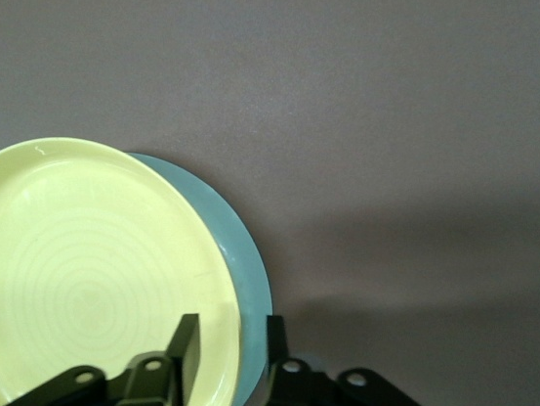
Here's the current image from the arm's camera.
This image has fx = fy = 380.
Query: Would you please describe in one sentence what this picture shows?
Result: A yellow-green plate partly overlaps a blue plate on a plain grey surface, with the black fingers of a gripper visible at the bottom edge.
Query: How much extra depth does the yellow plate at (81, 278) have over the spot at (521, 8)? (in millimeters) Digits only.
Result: 37
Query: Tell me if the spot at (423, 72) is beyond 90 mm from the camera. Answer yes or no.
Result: Yes.
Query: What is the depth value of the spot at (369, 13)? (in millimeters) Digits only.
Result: 192
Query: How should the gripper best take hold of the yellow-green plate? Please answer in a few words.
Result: Gently, by its rim.
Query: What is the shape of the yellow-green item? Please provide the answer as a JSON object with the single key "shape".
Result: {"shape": "round"}
